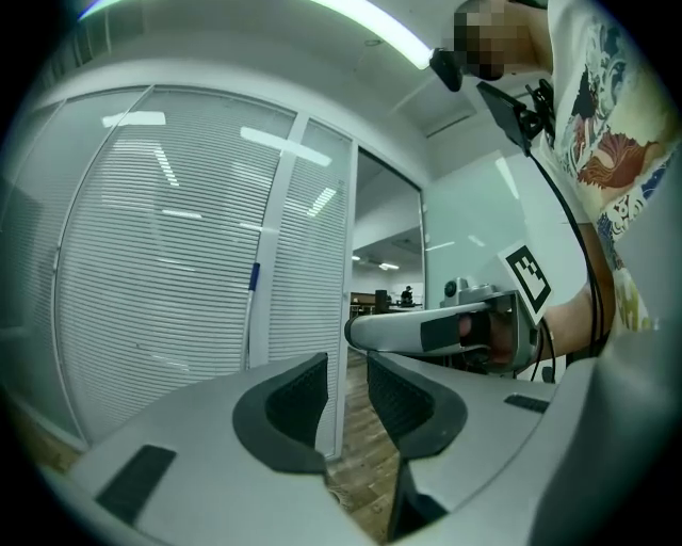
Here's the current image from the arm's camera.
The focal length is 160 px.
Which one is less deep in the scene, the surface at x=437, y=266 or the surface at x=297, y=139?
surface at x=297, y=139
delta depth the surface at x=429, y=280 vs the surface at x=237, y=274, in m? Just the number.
0.86
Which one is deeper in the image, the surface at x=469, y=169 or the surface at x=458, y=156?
surface at x=458, y=156
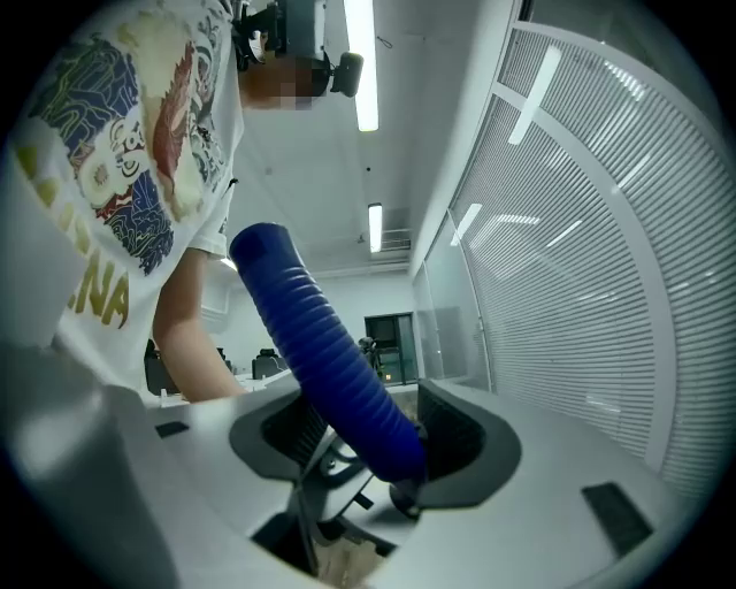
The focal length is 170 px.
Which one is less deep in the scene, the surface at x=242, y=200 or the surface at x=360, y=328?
surface at x=242, y=200
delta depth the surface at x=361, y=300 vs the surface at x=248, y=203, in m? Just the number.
1.86
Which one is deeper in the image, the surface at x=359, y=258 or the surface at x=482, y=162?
surface at x=359, y=258
